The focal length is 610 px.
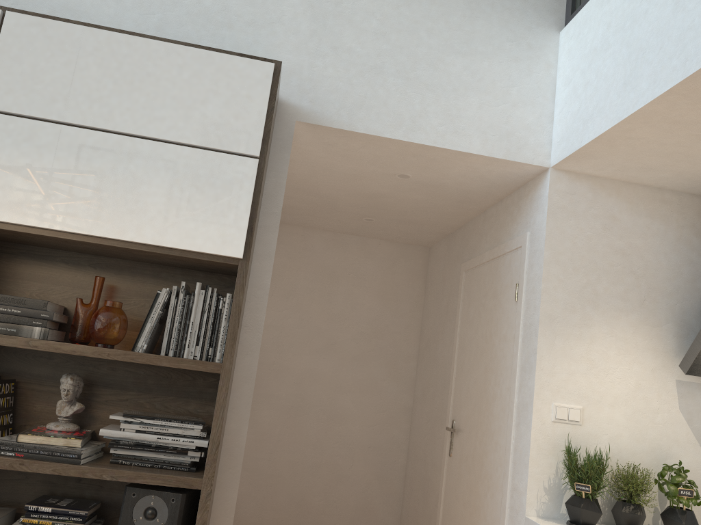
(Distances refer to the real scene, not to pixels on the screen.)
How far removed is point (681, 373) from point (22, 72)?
3.00m

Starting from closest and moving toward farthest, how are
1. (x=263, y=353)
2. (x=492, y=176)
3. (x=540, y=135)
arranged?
(x=540, y=135) < (x=492, y=176) < (x=263, y=353)

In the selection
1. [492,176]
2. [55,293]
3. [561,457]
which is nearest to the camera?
[55,293]

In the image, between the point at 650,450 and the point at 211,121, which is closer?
the point at 211,121

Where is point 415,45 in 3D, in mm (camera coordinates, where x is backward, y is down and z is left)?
(-2832, -1014, -302)

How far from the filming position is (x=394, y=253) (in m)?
4.73

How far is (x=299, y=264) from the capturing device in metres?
4.60

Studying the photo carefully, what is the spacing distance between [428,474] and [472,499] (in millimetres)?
796

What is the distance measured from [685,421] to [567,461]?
64cm

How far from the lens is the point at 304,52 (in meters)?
2.74

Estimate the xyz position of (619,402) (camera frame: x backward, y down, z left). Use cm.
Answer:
(-270, 63, -120)

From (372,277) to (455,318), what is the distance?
38.4 inches

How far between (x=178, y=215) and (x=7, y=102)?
28.5 inches

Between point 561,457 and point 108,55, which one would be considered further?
point 561,457

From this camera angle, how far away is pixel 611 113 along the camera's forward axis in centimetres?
237

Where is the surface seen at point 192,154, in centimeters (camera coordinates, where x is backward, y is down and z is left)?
(-223, -40, 58)

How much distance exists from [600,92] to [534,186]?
0.60m

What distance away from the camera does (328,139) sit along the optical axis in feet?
9.32

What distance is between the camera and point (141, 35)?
2297 millimetres

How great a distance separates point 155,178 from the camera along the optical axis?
2199 millimetres

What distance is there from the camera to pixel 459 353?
370cm

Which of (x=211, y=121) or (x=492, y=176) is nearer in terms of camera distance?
(x=211, y=121)

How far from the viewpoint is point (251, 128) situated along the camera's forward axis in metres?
2.28
